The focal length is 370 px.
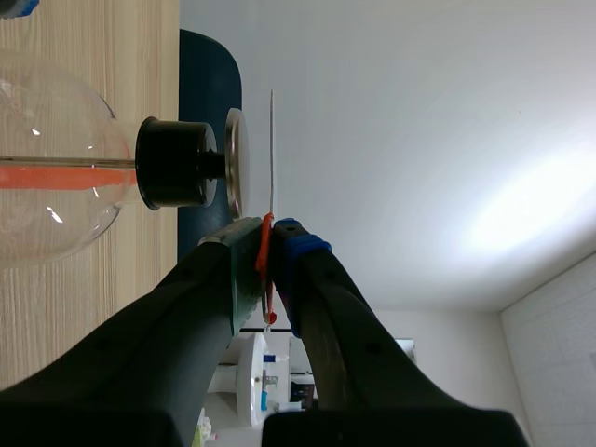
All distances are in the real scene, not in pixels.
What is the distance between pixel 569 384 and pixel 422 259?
1.010 metres

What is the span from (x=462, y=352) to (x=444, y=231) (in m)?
1.165

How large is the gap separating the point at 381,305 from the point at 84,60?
2.348m

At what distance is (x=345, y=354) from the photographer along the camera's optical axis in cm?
6.5

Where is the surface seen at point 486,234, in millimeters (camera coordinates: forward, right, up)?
(1641, 829, -59)

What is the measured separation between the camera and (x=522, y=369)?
2.210m

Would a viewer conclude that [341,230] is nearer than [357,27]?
No

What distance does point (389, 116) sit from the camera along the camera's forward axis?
3.622 ft

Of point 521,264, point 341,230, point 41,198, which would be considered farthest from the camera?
point 521,264

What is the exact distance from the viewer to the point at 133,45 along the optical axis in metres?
0.381

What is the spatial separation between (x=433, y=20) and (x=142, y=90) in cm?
74.5

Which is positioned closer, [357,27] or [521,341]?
[357,27]

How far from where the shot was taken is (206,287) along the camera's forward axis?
8.7 centimetres

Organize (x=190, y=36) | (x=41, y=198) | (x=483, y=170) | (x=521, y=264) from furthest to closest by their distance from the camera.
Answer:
(x=521, y=264)
(x=483, y=170)
(x=190, y=36)
(x=41, y=198)

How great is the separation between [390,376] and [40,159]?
0.445ft

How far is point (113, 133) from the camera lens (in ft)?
0.446

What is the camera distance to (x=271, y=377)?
7.352ft

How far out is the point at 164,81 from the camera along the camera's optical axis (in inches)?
18.74

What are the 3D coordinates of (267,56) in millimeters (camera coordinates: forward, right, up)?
(945, -94, 430)

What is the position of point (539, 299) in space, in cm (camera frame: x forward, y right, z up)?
(209.9, 137.7, -45.7)

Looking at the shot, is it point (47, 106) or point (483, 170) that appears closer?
point (47, 106)

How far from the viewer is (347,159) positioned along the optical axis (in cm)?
126.8

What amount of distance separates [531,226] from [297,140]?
113.3cm
